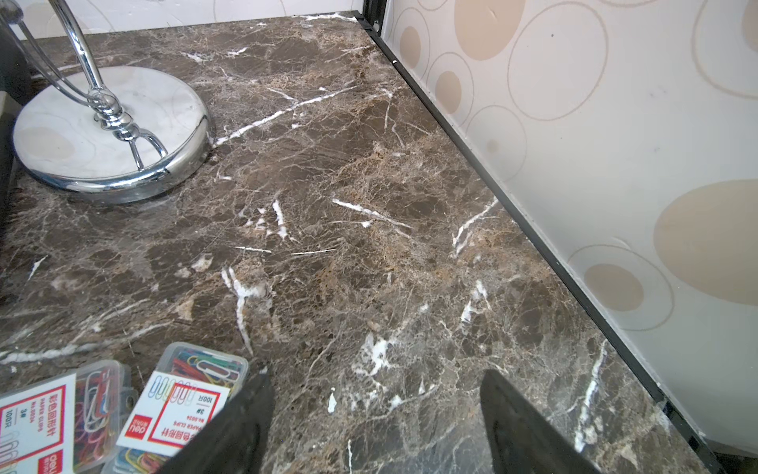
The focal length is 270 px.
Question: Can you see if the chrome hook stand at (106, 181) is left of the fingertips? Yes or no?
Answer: Yes.

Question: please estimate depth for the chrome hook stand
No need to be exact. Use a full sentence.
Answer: Along the camera's viewing axis, the chrome hook stand is 8 inches out.

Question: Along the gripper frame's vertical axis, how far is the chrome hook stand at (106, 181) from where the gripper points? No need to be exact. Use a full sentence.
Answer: The gripper's vertical error to the chrome hook stand at (106, 181), expressed in its own frame, is 1 inch up.

